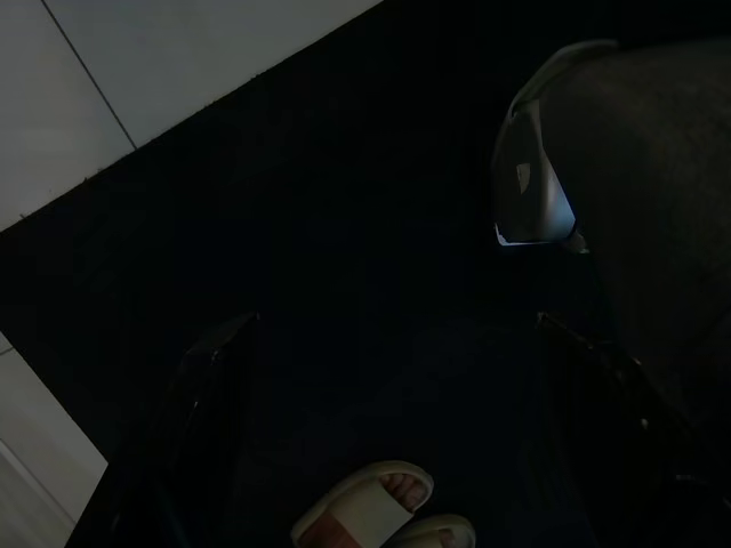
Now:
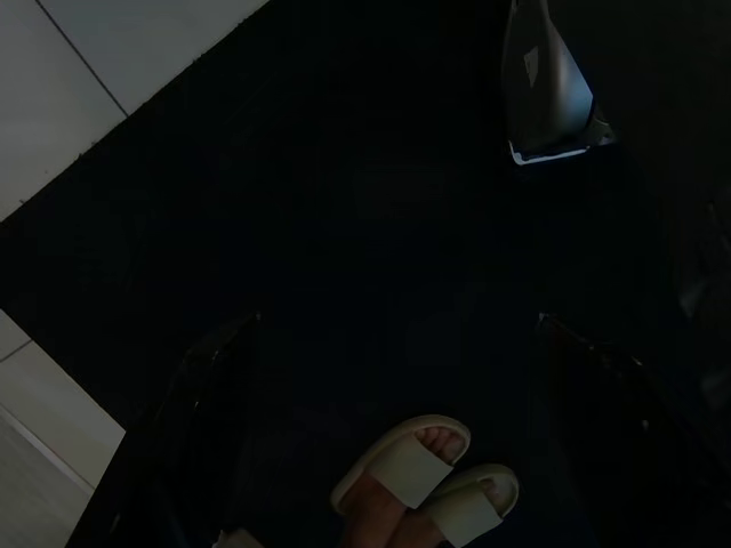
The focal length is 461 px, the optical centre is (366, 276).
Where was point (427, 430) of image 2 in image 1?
[392, 476]
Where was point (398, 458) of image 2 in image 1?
[360, 501]
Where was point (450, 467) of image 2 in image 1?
[410, 514]
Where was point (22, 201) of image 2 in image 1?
[22, 215]
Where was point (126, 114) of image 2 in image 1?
[134, 147]
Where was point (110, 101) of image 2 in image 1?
[120, 130]
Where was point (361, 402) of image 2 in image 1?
[331, 442]
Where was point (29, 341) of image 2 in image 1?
[10, 349]
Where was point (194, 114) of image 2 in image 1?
[201, 154]
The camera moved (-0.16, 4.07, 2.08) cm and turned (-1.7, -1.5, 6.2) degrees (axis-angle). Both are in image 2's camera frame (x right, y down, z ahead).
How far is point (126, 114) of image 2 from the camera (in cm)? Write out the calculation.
Match in image 1: (134, 147)
Lens distortion: small
With the camera's turn undone = (134, 147) rotated by (1.7, 1.5, -6.2) degrees = (134, 159)
Parallax in y = 159 - 114 = 45 px
Pixels from centre = 159 - 276 = -117 px
Depth = (focal length × move down - pixels from centre × move ahead) / parallax = (461 × 4.07 - (-117) × 2.08) / 45 = (1876.27 - (-243.36)) / 45 = 2119.63 / 45 = 47.1 cm
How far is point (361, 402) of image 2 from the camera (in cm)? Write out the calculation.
Match in image 1: (331, 442)
Lens distortion: small
With the camera's turn undone = (331, 442) rotated by (1.7, 1.5, -6.2) degrees = (361, 429)
Parallax in y = 429 - 402 = 27 px
Pixels from centre = 429 - 276 = 153 px
Depth = (focal length × move down - pixels from centre × move ahead) / parallax = (461 × 4.07 - 153 × 2.08) / 27 = (1876.27 - 318.24) / 27 = 1558.03 / 27 = 57.7 cm
